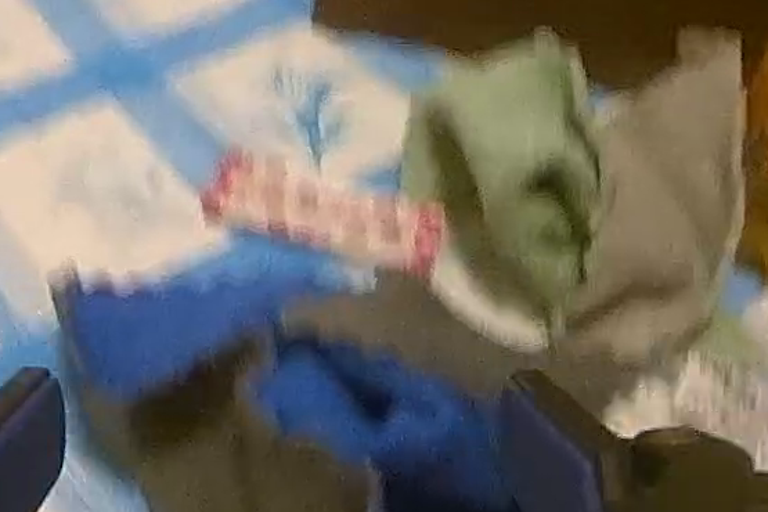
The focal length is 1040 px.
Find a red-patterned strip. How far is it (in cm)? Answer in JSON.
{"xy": [328, 217], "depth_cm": 39.3}
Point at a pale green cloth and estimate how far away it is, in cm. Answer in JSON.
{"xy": [515, 176], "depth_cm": 35.3}
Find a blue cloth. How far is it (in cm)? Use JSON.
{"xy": [425, 508], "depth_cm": 26.5}
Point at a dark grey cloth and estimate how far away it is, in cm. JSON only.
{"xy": [259, 508], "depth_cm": 27.4}
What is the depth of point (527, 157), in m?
0.356
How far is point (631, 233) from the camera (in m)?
0.354
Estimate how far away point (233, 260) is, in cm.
38.0
